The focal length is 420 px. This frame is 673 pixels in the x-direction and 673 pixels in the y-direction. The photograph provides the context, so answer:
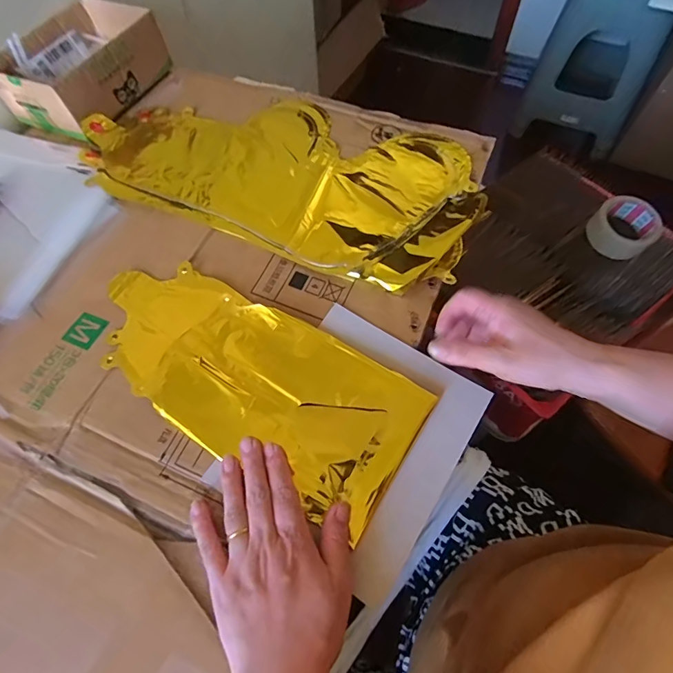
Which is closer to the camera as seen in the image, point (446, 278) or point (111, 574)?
point (111, 574)

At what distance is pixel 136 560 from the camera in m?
0.308

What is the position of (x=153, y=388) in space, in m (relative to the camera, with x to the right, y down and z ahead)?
(-0.157, 0.045, 0.358)

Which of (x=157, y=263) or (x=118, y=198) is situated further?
(x=118, y=198)

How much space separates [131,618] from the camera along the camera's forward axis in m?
0.290

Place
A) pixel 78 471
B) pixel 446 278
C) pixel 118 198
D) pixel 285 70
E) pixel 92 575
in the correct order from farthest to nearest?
pixel 285 70 → pixel 118 198 → pixel 446 278 → pixel 78 471 → pixel 92 575

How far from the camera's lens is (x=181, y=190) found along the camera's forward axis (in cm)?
47.5

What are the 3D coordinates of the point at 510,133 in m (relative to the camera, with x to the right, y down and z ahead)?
(0.697, -0.813, 1.665)

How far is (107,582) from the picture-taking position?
300 millimetres

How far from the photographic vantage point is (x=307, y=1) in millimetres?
1211

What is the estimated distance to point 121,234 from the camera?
45.0 centimetres

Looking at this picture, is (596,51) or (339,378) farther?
(596,51)

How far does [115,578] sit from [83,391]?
0.158m

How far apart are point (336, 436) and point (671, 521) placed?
2.132 feet

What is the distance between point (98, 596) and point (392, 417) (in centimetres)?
25.2

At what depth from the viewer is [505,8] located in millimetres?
1811

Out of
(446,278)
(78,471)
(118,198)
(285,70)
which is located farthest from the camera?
(285,70)

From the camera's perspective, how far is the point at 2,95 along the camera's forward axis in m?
0.525

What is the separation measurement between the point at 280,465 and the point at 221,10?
1.511m

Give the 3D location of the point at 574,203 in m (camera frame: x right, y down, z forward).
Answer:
(0.473, -0.266, 0.828)

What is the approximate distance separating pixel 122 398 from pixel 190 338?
7.8 centimetres

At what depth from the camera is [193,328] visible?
38.9 centimetres

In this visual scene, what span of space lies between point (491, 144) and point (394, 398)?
0.348 meters
